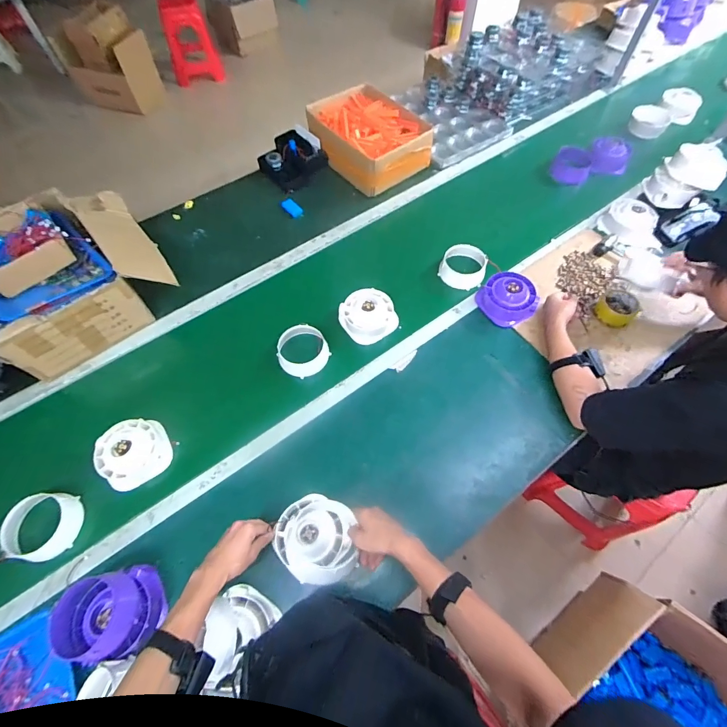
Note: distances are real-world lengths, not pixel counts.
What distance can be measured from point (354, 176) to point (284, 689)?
4.038 ft

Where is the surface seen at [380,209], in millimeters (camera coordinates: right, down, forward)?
(55, -488, 1181)

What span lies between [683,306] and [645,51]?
4.080ft

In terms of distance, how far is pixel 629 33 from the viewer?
1.354 meters

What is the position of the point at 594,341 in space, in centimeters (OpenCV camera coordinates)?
(57.5, -5.5, 92.7)

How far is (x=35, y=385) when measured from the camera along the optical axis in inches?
35.95

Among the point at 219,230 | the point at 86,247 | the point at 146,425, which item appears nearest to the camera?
the point at 146,425

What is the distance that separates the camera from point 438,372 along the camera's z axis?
3.005ft

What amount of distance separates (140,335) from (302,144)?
2.605 ft

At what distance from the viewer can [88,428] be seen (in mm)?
1022

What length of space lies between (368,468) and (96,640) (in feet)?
1.806

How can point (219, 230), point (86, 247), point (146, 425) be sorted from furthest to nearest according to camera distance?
point (219, 230) → point (86, 247) → point (146, 425)

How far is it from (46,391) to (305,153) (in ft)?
3.325

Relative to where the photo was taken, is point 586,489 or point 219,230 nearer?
point 586,489

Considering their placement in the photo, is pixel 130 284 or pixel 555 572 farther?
pixel 555 572

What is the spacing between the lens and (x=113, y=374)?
39.21 inches

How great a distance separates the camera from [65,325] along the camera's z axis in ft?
2.766

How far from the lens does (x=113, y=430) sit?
0.824 meters

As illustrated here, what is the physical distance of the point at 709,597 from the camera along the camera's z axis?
48.86 inches

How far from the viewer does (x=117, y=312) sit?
90.2cm

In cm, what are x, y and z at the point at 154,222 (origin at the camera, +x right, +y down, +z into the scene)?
(-64.5, -43.7, 115.2)

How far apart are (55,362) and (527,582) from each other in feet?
5.327

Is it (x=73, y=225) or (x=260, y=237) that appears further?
(x=260, y=237)
